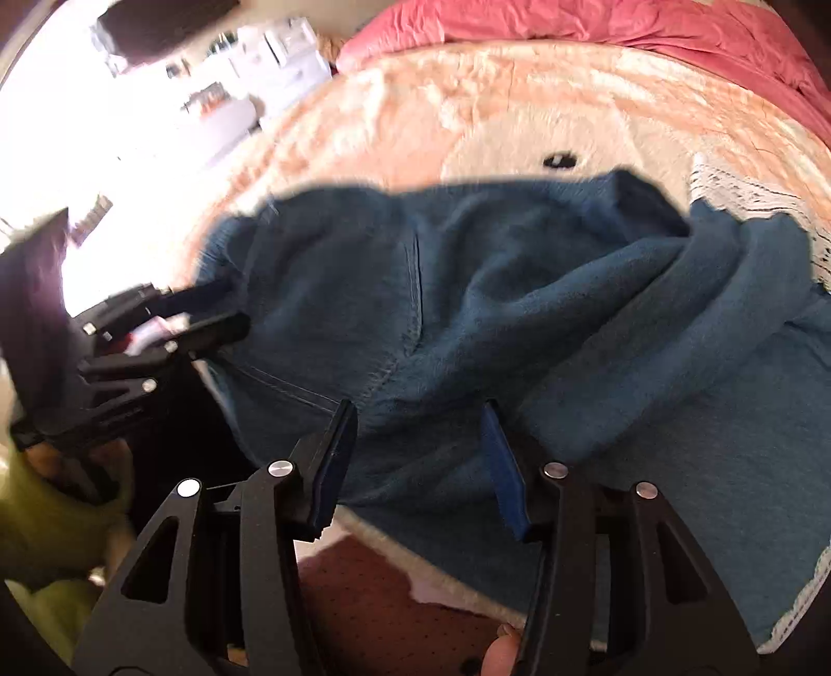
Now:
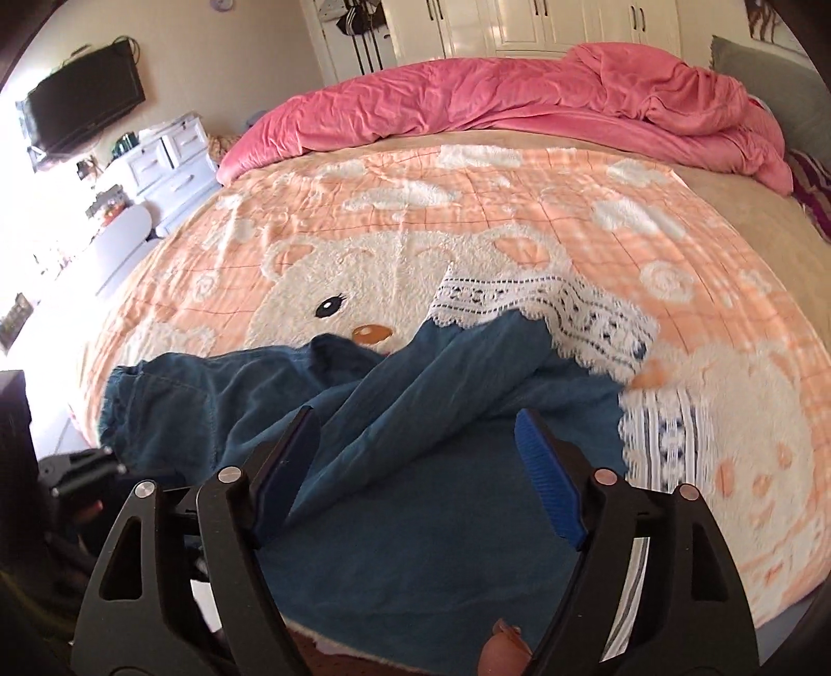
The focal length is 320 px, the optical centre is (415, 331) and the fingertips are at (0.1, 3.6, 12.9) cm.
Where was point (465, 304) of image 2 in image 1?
[729, 195]
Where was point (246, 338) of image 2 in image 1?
[443, 180]
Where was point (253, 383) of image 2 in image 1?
[492, 220]
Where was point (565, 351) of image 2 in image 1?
[820, 274]
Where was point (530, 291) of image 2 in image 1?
[788, 203]
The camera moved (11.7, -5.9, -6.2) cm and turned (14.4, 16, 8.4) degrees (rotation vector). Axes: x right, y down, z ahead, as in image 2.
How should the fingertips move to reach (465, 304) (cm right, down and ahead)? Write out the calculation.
In image 1: (729, 195)
Lens distortion: too large to triangulate
Depth by eye ≈ 25.9 cm
Right of the camera = (x − centre x) × depth / focal length = (465 − 415) × 25.9 / 320 = 4.0 cm
Down from the camera = (y − centre y) × depth / focal length = (304 − 331) × 25.9 / 320 = -2.2 cm
From the fingertips = (right, down, depth) − fingertips = (4.0, -2.2, 25.9) − (0.1, 3.6, 12.9) = (3.9, -5.8, 13.0) cm
Between the fingers? no
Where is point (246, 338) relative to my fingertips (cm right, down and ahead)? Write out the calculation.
In image 1: (443, 180)
Lens distortion: too large to triangulate
Depth by eye ≈ 29.7 cm
Right of the camera ≈ -17.4 cm
Down from the camera ≈ 0.7 cm
From the fingertips = (right, down, depth) − fingertips = (-17.4, 0.7, 29.7) − (0.1, 3.6, 12.9) = (-17.5, -2.9, 16.8) cm
Between the fingers? no
